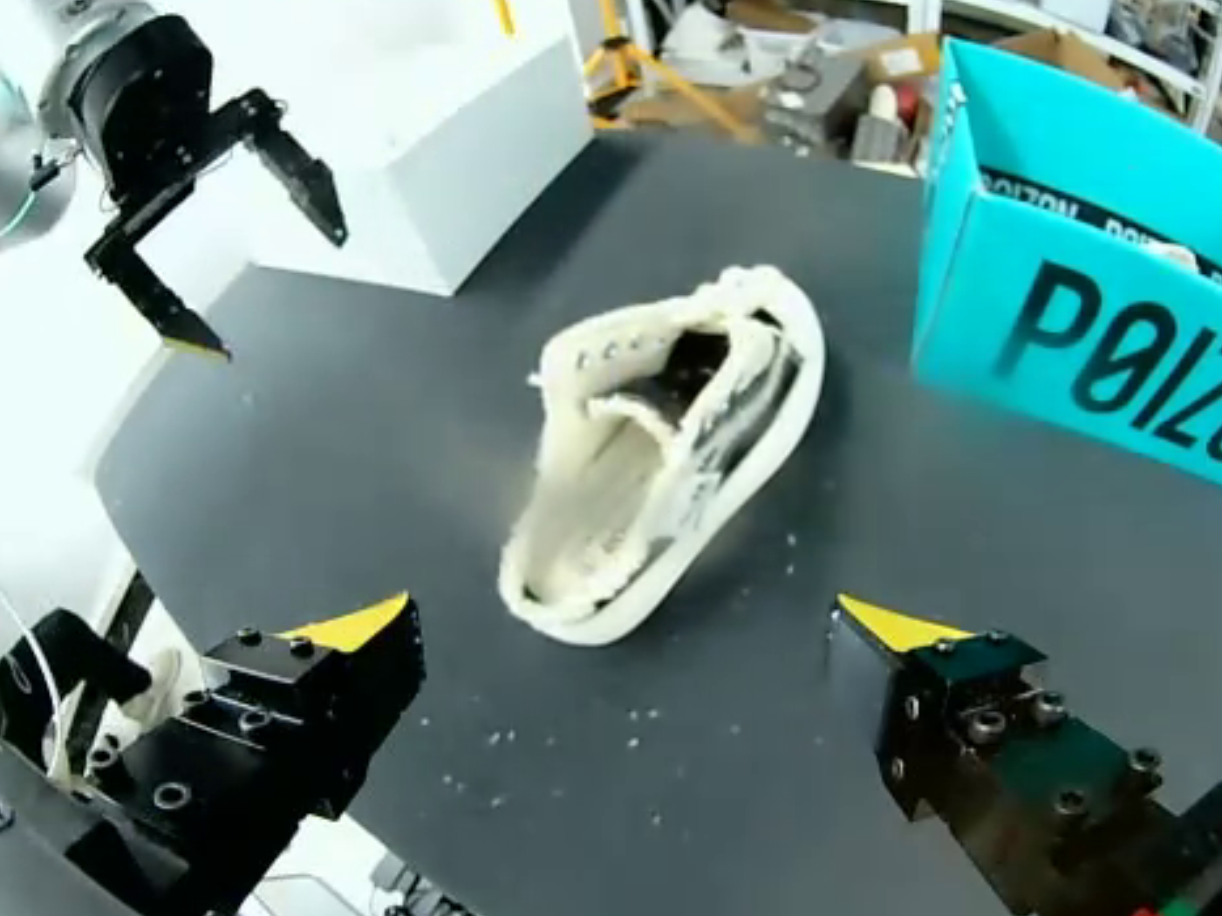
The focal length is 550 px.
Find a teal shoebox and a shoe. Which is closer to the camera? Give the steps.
Teal shoebox: pixel (1024, 213), depth ≈ 20.8 cm
Shoe: pixel (658, 420), depth ≈ 26.1 cm
Compare the depths: 20.8 < 26.1
Closer: teal shoebox
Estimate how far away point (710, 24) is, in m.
1.990
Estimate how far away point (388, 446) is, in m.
0.385
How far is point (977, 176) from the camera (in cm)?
22.0
